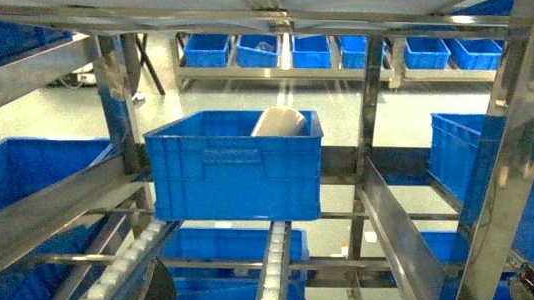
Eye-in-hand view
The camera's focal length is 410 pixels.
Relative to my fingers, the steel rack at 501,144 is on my right.
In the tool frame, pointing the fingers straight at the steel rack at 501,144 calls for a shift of 15 cm right and 6 cm down.
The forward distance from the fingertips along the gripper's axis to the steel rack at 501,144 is 22 cm.
